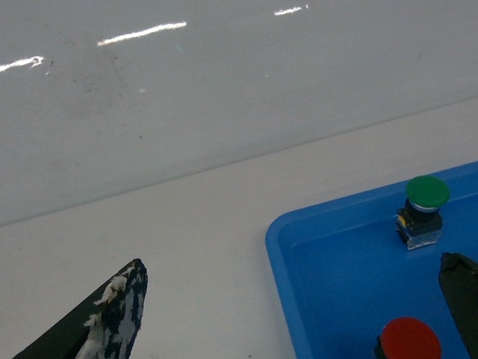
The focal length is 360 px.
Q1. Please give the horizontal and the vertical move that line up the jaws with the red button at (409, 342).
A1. right by 0.089 m; down by 0.141 m

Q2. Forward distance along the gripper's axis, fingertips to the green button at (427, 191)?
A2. roughly 0.210 m

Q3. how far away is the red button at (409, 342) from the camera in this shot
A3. roughly 0.242 m

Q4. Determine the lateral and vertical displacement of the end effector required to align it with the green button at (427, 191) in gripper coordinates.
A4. right by 0.142 m; down by 0.099 m

